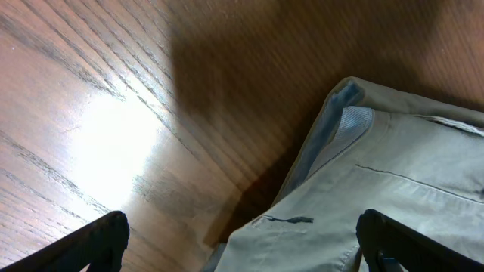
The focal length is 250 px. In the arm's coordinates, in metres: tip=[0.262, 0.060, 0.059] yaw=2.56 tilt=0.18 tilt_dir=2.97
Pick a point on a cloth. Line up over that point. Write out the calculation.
Cloth: pixel (390, 157)
Where the gripper would land: (224, 146)
Offset right in the picture: about 0.126 m
Offset up in the picture: about -0.015 m
Picture right, in the arm's axes = (cos(yaw), sin(yaw)) = (cos(2.56), sin(2.56)) = (-0.836, 0.549)
Picture up, in the arm's axes = (-sin(yaw), cos(yaw)) = (-0.549, -0.836)
Move = offset right * picture right + offset up * picture up = 0.126 * (-0.836, 0.549) + (-0.015) * (-0.549, -0.836) = (-0.097, 0.082) m
Target = tip + move = (0.262, 0.060) + (-0.097, 0.082) = (0.165, 0.142) m
Distance to move = sqrt((-0.097)^2 + 0.082^2) = 0.127 m
Lined up before the move (within 0.02 m)? 0.127 >= 0.02, so no
